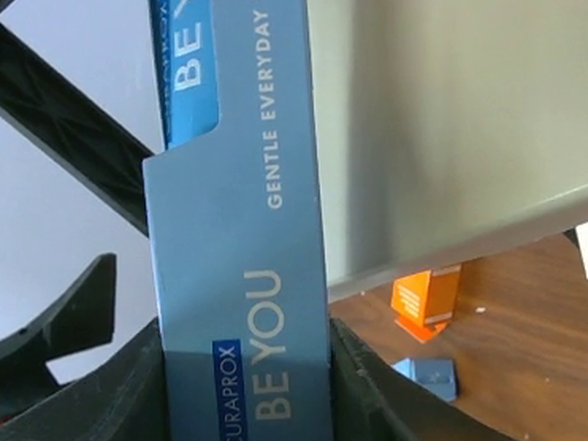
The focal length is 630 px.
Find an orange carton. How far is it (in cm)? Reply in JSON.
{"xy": [425, 294], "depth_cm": 44.4}
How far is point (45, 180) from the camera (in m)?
0.773
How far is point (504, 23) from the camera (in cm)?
10.1
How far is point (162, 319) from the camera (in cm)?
11.8
